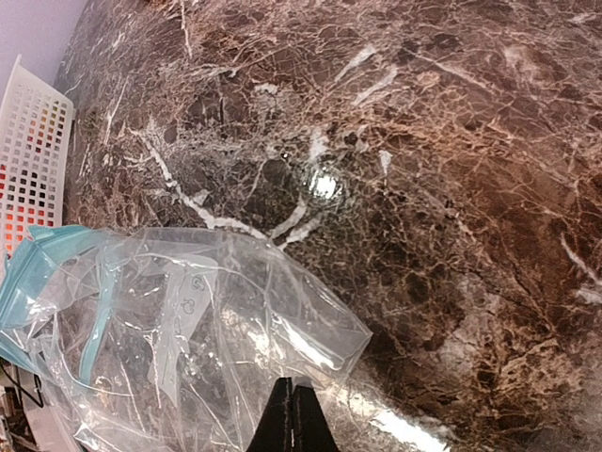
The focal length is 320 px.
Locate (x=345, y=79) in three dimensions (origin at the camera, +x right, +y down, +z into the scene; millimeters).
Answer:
(23, -63, 127)

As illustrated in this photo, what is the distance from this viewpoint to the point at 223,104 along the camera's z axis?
6.66 inches

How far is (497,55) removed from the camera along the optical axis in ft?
0.299

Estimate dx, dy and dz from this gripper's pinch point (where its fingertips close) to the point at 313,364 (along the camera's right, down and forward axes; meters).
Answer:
(0.008, 0.004, 0.028)

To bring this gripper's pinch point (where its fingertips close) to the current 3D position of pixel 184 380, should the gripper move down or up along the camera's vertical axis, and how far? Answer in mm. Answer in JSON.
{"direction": "down", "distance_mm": 29}

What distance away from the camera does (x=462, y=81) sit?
99 mm

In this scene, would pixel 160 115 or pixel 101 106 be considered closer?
pixel 160 115

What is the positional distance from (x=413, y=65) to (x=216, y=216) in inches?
4.63

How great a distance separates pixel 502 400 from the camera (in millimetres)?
83

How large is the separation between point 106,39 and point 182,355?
1.325 ft

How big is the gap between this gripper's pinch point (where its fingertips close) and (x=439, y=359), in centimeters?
5.1

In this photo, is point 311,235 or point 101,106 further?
point 101,106

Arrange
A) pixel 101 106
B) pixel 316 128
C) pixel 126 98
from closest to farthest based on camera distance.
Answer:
pixel 316 128 → pixel 126 98 → pixel 101 106

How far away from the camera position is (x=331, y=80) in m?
0.131

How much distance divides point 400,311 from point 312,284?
3.7 cm

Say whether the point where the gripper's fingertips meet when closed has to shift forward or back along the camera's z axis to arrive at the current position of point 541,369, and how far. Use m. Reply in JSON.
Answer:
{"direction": "back", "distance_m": 0.017}

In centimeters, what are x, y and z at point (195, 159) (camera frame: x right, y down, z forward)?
(-5.7, -3.9, 17.9)

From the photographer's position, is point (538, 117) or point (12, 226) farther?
point (12, 226)

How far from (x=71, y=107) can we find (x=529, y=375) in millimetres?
501

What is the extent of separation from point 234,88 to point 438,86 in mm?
109

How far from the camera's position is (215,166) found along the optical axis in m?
0.168

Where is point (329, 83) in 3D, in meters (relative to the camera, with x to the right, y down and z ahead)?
(0.016, -0.063, 0.131)

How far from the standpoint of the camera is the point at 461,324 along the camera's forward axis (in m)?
0.095

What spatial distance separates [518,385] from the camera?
8.0 centimetres

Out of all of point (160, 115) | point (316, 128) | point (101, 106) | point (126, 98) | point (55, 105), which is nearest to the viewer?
point (316, 128)

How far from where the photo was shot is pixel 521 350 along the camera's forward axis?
8.2 cm

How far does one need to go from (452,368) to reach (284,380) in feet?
0.192
